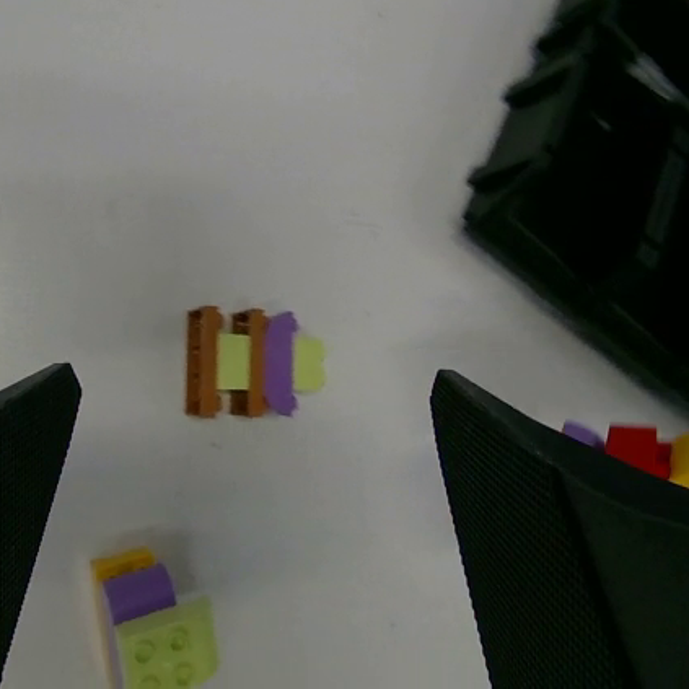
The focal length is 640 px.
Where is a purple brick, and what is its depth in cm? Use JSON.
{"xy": [142, 592], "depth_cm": 31.1}
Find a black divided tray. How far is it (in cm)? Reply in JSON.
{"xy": [634, 183], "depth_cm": 50.7}
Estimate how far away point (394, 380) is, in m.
0.454
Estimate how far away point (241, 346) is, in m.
0.372
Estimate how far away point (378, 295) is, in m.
0.456
